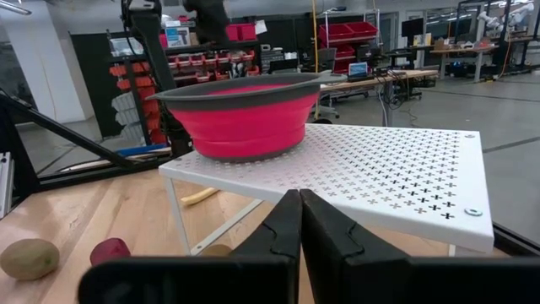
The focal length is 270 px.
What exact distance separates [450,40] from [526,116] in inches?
89.01

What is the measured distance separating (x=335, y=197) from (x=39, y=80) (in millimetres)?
5895

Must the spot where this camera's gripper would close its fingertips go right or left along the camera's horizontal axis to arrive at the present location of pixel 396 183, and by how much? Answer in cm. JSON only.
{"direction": "right", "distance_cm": 9.4}

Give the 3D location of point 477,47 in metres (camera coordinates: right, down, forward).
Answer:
(3.729, -1.894, 4.851)

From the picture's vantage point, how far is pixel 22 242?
0.369m

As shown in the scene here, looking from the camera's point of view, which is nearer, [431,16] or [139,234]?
[139,234]

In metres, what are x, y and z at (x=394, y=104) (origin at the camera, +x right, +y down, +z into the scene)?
(1.383, -0.544, 3.040)

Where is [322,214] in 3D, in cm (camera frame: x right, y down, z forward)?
(1.5, 1.8, 7.9)

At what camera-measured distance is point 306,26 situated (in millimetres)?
4495

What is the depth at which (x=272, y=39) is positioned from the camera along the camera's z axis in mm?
4456

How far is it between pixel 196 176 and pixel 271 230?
0.239 m

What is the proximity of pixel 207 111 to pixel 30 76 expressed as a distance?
5.824 meters

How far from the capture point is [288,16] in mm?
4404

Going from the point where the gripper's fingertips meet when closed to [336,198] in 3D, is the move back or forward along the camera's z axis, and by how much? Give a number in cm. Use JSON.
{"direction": "forward", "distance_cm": 10.6}

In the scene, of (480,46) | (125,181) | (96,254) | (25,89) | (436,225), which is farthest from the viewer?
(480,46)

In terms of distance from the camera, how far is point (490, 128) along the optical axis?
3.130 metres

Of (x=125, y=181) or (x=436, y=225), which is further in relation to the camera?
(x=125, y=181)

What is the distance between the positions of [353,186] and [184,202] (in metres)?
0.364

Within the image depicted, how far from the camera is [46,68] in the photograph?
444.5 centimetres

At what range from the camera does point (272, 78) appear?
41.5 cm

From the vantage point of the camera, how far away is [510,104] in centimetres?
395.8

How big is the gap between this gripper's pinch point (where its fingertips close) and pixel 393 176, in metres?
0.161

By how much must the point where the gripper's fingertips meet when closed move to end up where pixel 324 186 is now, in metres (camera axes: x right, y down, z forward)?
(0.036, 0.011, 0.127)

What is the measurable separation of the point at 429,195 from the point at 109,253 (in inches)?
14.40

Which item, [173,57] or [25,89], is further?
[25,89]

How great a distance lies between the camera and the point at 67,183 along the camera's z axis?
25.96 inches

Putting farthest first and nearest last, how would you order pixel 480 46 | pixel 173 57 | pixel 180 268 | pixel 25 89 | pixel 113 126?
pixel 480 46, pixel 25 89, pixel 113 126, pixel 173 57, pixel 180 268
